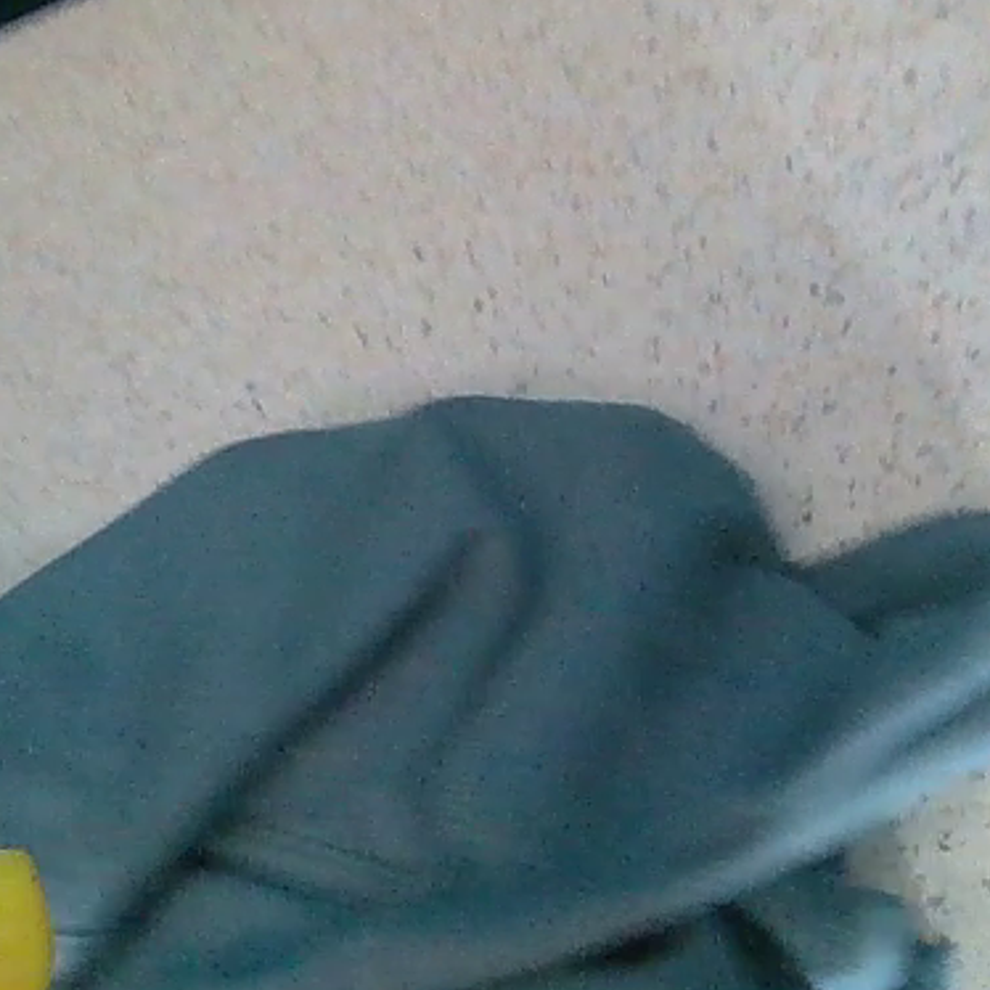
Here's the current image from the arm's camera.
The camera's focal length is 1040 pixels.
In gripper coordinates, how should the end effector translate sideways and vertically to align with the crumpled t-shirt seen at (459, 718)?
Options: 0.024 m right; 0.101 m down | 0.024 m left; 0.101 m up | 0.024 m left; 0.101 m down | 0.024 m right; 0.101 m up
0.024 m left; 0.101 m down
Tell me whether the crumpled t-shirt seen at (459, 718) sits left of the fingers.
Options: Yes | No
Yes
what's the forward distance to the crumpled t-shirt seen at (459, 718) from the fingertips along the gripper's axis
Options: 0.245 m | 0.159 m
0.159 m
